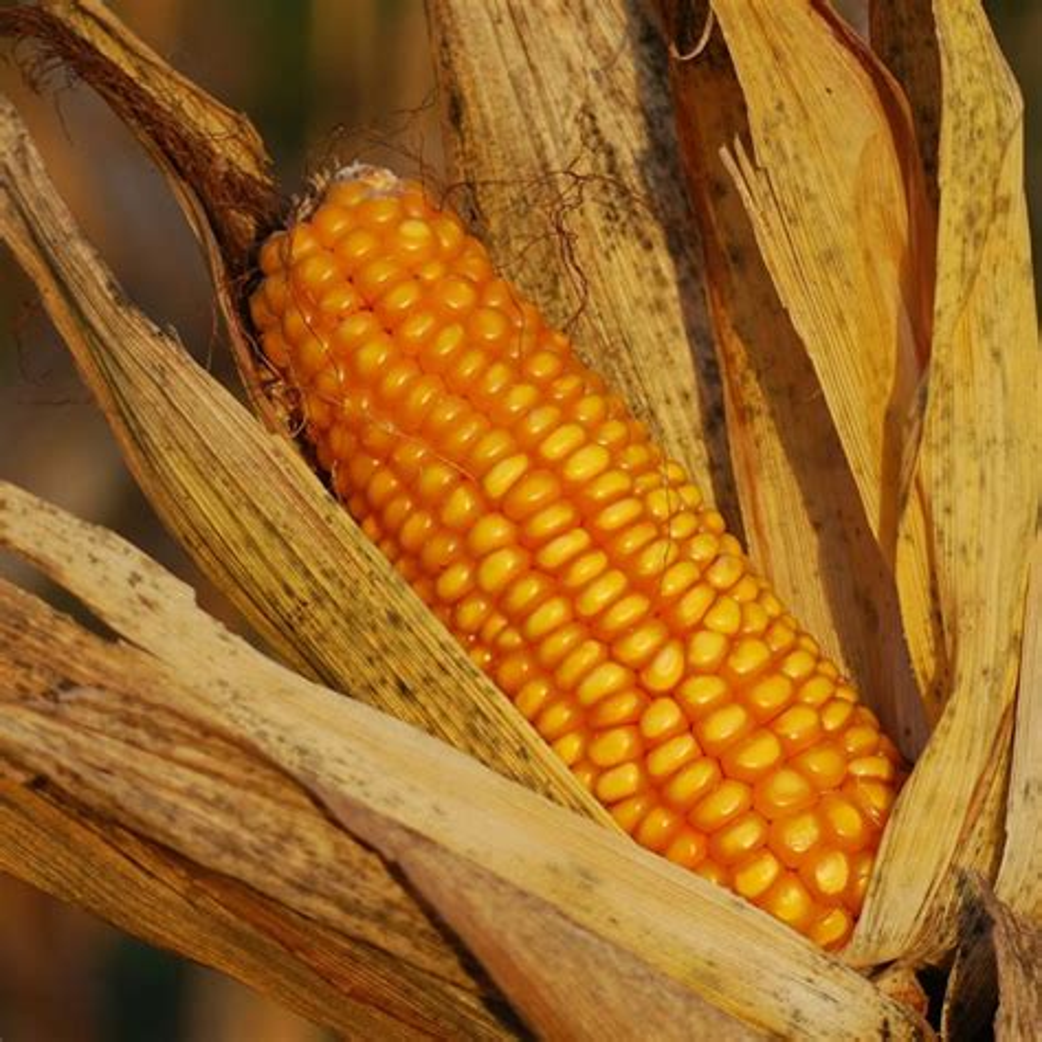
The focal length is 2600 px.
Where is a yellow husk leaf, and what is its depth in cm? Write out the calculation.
Position in the image: (788, 418)
Edges: (669, 9), (906, 748)
Apparent size = sqrt((906 - 669)^2 + (748 - 9)^2) = 776 px
Physical size: about 13.9 cm
Distance = focal length * physical size / apparent size = 2600 * 13.9 / 776 = 46.6 cm
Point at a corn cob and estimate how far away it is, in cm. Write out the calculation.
Position in the image: (574, 557)
Edges: (297, 220), (858, 906)
Apparent size = sqrt((858 - 297)^2 + (906 - 220)^2) = 886 px
Physical size: about 14.8 cm
Distance = focal length * physical size / apparent size = 2600 * 14.8 / 886 = 43.4 cm
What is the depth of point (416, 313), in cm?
43.7
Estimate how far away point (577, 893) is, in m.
0.40
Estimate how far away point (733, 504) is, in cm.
47.5
